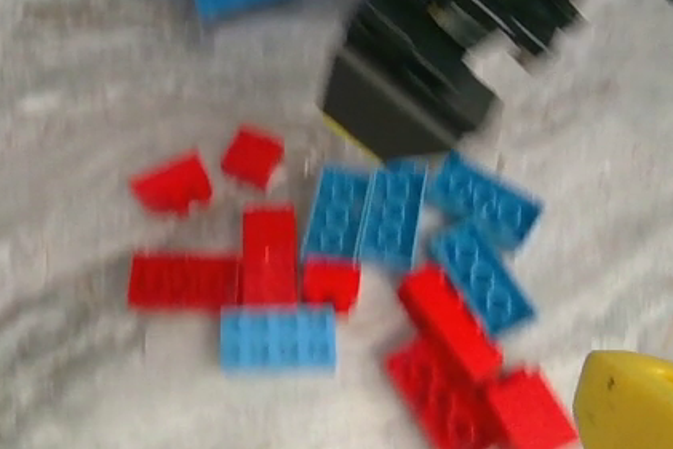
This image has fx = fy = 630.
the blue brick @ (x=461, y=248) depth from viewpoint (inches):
14
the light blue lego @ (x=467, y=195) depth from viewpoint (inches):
15
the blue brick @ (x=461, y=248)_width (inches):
1
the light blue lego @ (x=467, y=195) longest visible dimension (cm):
6
